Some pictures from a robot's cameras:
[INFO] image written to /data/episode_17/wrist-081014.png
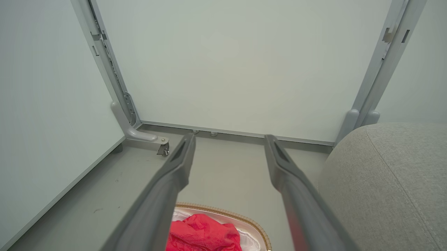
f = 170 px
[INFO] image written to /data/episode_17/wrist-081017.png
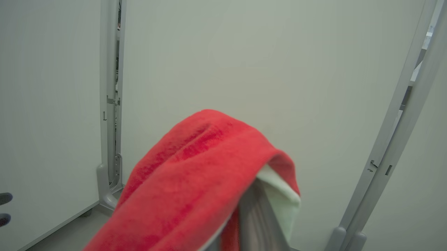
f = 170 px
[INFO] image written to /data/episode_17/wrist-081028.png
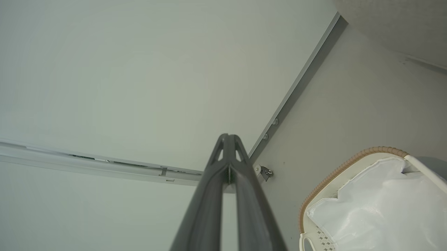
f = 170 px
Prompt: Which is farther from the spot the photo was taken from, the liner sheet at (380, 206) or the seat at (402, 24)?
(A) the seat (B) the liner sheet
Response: B

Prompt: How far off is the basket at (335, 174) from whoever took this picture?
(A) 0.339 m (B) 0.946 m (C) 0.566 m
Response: A

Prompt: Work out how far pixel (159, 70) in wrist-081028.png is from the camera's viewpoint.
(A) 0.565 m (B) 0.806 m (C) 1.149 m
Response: A

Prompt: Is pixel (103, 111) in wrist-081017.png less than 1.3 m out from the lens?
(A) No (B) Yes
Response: B

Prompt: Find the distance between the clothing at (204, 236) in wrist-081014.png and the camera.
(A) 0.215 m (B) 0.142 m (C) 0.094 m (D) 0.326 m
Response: D

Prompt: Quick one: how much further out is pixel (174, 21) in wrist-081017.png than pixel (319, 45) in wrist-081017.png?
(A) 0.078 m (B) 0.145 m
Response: A

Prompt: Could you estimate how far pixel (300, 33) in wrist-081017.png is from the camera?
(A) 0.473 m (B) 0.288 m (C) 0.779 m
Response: A

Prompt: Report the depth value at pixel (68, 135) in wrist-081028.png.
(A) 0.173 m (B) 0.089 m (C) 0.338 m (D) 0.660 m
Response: D

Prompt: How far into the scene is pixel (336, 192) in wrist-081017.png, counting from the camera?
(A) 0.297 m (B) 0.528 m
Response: B

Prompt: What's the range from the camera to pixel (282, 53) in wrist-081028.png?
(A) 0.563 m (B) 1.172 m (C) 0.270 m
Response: A

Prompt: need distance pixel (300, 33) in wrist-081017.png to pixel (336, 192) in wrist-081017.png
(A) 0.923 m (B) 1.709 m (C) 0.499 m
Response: C

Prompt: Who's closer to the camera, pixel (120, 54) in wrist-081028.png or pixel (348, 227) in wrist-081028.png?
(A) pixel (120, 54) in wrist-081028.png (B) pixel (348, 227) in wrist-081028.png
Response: B

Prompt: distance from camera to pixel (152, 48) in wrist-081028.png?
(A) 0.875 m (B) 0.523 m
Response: B

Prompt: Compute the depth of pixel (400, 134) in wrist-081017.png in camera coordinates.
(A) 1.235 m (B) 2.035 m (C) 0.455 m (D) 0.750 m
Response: C

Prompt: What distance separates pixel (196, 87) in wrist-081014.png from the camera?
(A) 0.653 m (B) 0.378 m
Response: A

